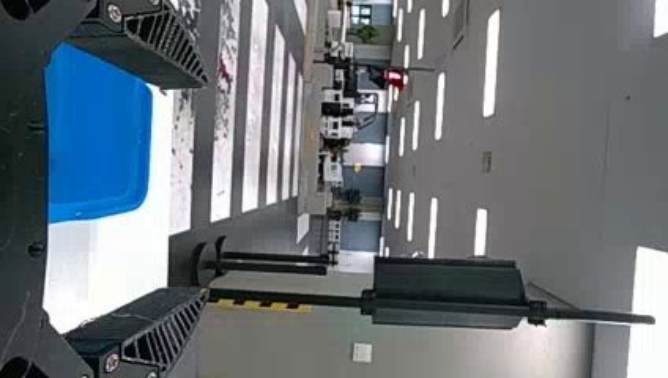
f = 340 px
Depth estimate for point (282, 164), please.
Approximately 4.908 meters.
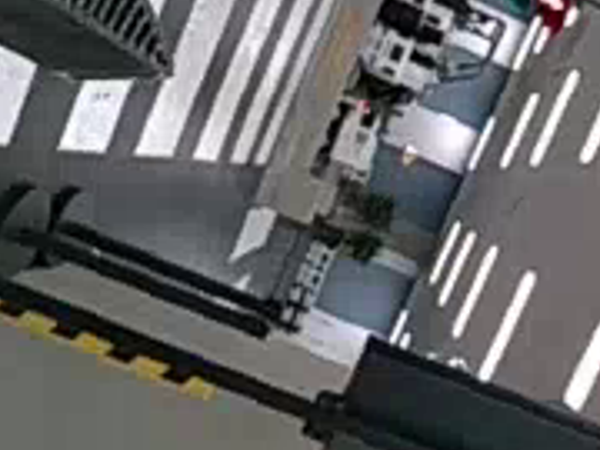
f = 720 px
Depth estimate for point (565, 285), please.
Approximately 5.350 meters.
